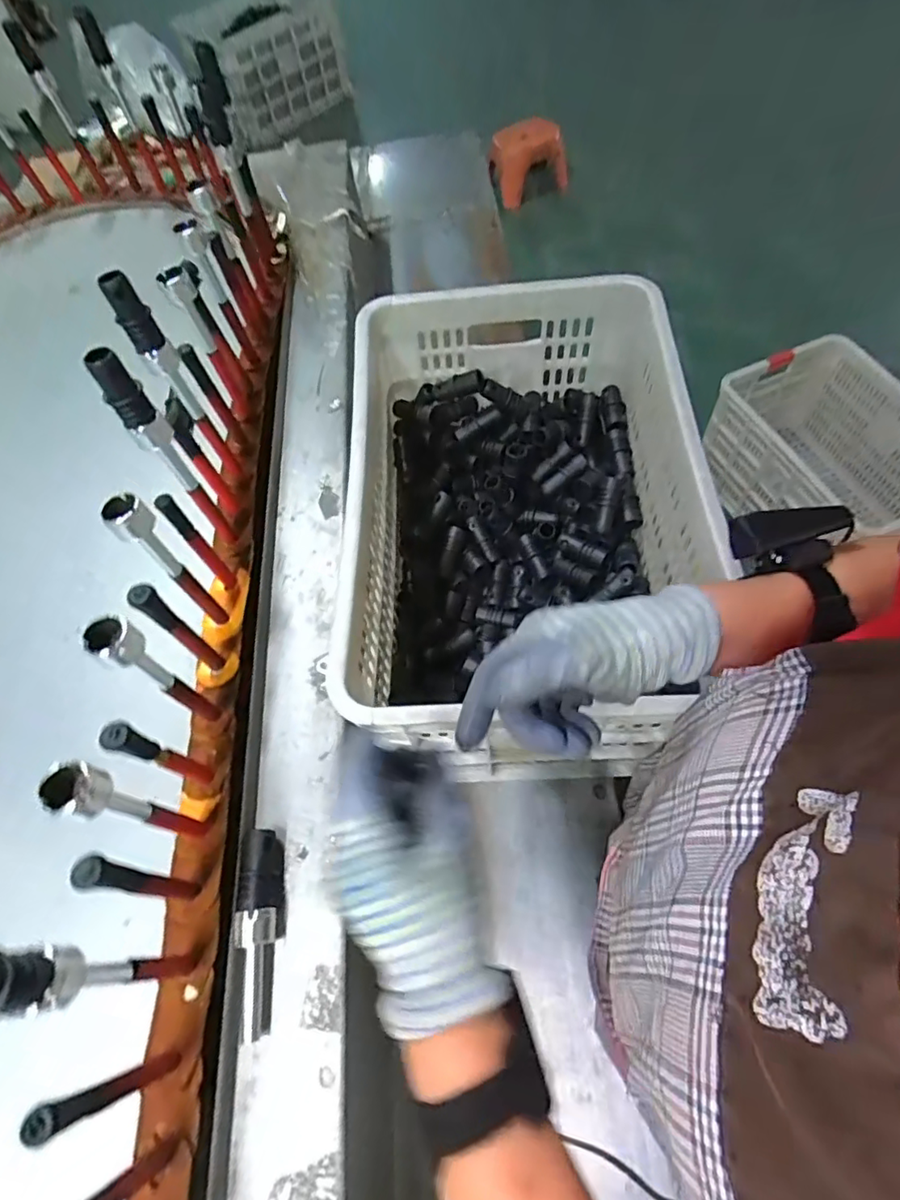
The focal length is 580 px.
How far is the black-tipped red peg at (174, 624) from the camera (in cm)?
52.9
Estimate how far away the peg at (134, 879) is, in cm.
43.2
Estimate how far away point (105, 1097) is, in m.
0.364
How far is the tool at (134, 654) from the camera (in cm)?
48.8
